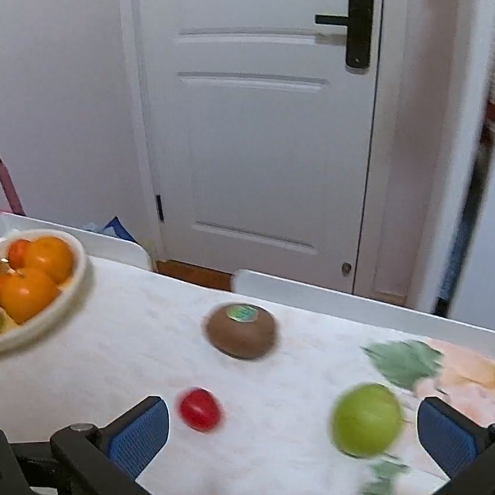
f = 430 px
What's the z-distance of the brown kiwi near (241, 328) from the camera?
35.5 cm.
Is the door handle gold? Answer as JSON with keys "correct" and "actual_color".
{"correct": false, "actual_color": "black"}
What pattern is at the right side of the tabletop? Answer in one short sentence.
It has a floral print with green leaves and pale pink-orange petals.
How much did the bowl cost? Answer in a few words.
Can't tell from the photo.
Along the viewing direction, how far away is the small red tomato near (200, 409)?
30.7 cm.
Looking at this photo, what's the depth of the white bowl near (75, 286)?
39.4 cm.
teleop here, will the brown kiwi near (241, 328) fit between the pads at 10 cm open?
Yes.
